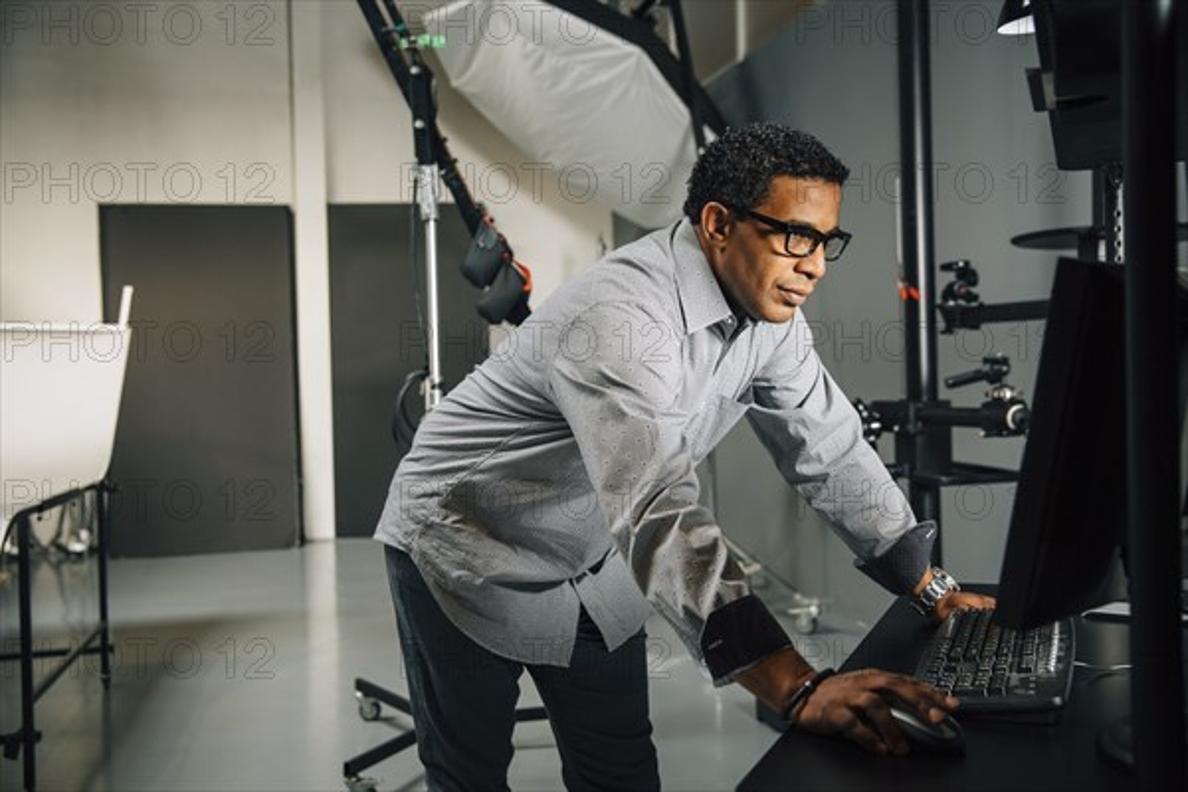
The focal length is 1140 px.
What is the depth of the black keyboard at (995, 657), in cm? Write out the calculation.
Edges: (919, 659), (1073, 671)
Physical size ≈ 14.5 cm
Size in pixels = sqrt((1073 - 919)^2 + (671 - 659)^2) = 154 px
Depth = focal length * physical size / size in pixels = 1140 * 14.5 / 154 = 107.3 cm
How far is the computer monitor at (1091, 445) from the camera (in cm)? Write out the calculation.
Edges: (1110, 263), (1045, 624)
Physical size ≈ 27.1 cm
Size in pixels = sqrt((1110 - 1045)^2 + (624 - 263)^2) = 367 px
Depth = focal length * physical size / size in pixels = 1140 * 27.1 / 367 = 84.2 cm
